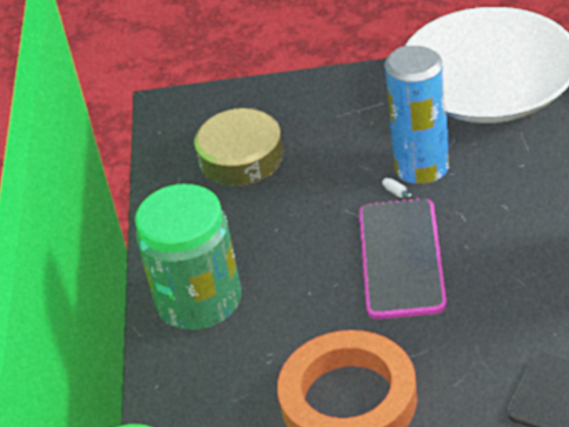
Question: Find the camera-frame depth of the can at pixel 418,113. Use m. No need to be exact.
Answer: Roughly 1.3 metres

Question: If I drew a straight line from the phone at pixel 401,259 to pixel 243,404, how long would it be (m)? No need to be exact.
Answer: Roughly 0.2 metres

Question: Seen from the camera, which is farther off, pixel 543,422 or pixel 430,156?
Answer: Pixel 430,156

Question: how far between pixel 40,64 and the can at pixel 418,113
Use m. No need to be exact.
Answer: Roughly 0.4 metres

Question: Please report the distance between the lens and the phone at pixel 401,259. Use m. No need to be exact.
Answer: Roughly 1.2 metres

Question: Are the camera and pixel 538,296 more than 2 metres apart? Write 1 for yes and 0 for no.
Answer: 0

